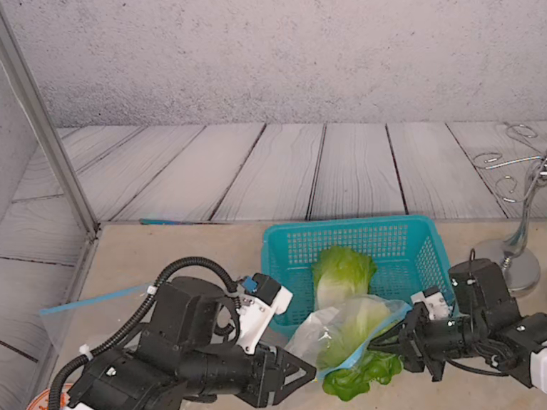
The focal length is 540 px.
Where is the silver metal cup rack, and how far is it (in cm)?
(531, 155), 93.2 cm
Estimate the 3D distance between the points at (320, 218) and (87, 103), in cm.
54.7
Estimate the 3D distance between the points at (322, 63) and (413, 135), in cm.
24.6
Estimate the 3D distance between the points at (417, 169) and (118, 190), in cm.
66.8
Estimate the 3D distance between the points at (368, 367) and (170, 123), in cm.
64.3
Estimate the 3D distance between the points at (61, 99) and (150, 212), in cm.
31.1
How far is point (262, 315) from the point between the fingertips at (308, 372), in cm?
11.2
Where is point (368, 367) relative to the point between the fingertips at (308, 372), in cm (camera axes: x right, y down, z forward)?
8.5, 1.0, 8.3
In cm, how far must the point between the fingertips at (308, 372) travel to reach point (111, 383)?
26.8
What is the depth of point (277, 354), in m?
0.625
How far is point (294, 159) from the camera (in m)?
1.144
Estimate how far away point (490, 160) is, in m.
0.960
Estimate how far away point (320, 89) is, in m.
1.029
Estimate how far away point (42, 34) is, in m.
0.936
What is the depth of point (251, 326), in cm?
63.0
